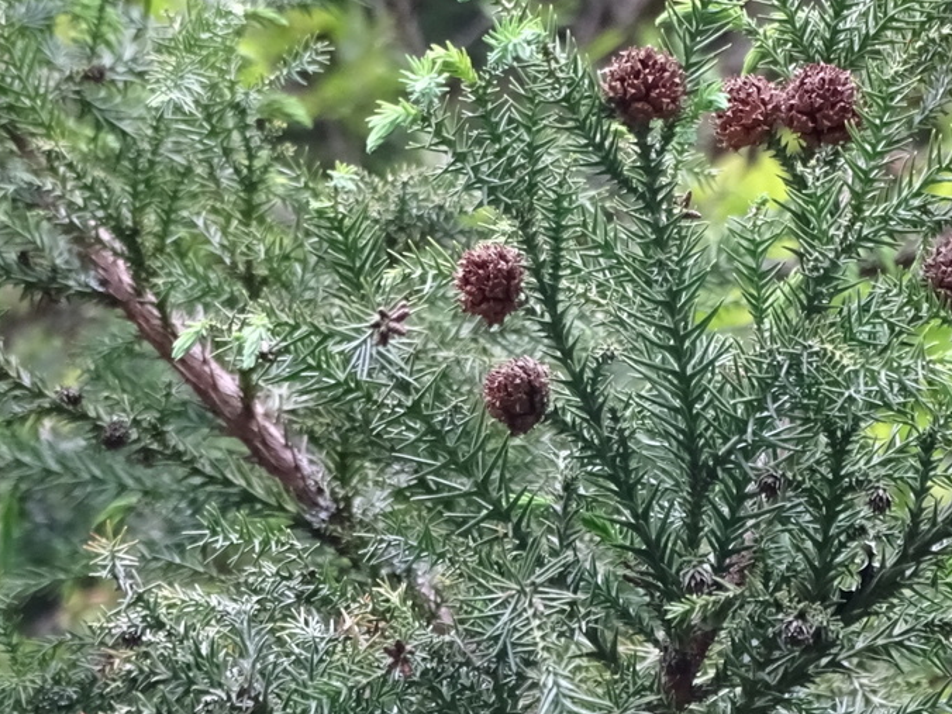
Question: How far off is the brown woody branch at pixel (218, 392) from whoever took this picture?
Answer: Approx. 471 mm

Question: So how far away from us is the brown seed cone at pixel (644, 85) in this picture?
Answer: Approx. 328 mm

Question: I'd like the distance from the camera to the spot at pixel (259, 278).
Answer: Approx. 472 mm

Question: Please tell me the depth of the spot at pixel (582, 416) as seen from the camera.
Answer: Approx. 358 mm

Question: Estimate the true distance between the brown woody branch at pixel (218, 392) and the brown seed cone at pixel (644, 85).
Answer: Approx. 194 mm

